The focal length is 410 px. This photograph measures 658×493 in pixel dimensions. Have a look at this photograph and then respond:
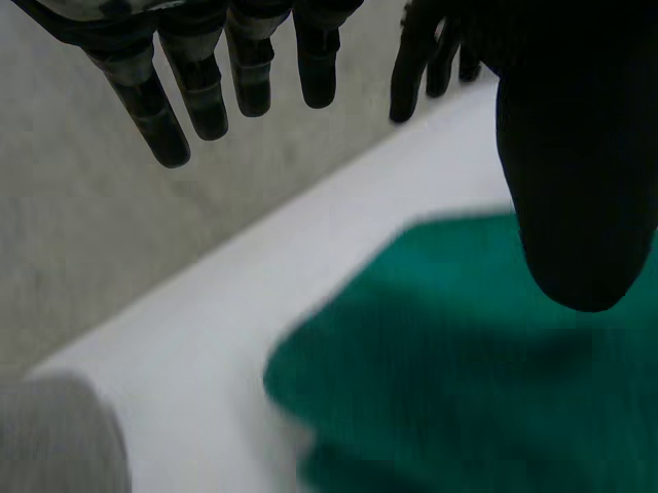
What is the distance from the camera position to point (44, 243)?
1.804 ft

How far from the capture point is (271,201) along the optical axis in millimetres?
705

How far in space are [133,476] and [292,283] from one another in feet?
0.65

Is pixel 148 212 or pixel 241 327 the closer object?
pixel 241 327

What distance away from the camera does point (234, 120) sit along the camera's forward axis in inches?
25.74

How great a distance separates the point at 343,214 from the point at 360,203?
0.081 ft

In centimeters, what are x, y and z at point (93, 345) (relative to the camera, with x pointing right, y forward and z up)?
(-31.1, 52.6, -12.6)

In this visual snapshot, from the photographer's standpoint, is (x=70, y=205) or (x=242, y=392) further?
(x=70, y=205)

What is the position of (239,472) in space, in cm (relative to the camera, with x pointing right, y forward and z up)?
(-4.9, 21.3, -11.9)

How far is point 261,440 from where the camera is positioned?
22.7 centimetres

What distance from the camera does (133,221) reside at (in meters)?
0.60

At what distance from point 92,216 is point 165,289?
0.477 feet

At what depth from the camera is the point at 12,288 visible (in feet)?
1.77

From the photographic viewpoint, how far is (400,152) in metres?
0.65

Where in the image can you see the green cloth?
(483, 381)

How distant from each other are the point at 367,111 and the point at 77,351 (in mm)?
623

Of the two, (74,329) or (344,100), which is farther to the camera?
(344,100)

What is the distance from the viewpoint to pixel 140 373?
0.38m
